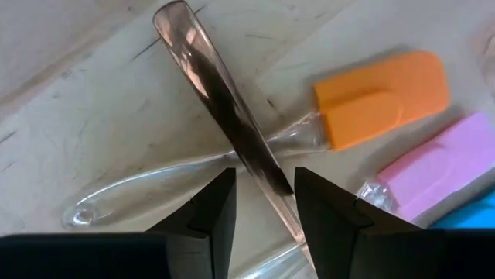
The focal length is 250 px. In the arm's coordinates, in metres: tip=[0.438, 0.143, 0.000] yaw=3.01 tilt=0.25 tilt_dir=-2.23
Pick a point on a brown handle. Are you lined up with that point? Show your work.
Brown handle: pixel (259, 167)
Going straight down, the gripper lands at: (269, 179)
Offset right in the image ≈ -0.005 m
Offset up in the image ≈ 0.005 m
Image right, in the arm's axes = (cos(yaw), sin(yaw)) = (cos(3.01), sin(3.01)) = (-0.991, 0.131)
Image up, in the arm's axes = (-sin(yaw), cos(yaw)) = (-0.131, -0.991)
Move = offset right × image right + offset up × image up = -0.005 × (-0.991, 0.131) + 0.005 × (-0.131, -0.991) = (0.004, -0.006) m
Goal = tip + move = (0.438, 0.143) + (0.004, -0.006) = (0.442, 0.137) m
Distance to move = √(0.004² + (-0.006)²) = 0.007 m
Lined up (within 0.02 m)? 0.007 < 0.02, so yes
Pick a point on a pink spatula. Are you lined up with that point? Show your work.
Pink spatula: pixel (433, 162)
Going straight down, the gripper lands at: (269, 179)
Offset right in the image ≈ 0.081 m
Offset up in the image ≈ 0.005 m
Image right, in the arm's axes = (cos(yaw), sin(yaw)) = (cos(3.01), sin(3.01)) = (-0.991, 0.131)
Image up, in the arm's axes = (-sin(yaw), cos(yaw)) = (-0.131, -0.991)
Move = offset right × image right + offset up × image up = 0.081 × (-0.991, 0.131) + 0.005 × (-0.131, -0.991) = (-0.081, 0.006) m
Goal = tip + move = (0.438, 0.143) + (-0.081, 0.006) = (0.357, 0.149) m
Distance to move = √((-0.081)² + 0.006²) = 0.081 m
Lined up (within 0.02 m)? 0.081 ≥ 0.02, so no
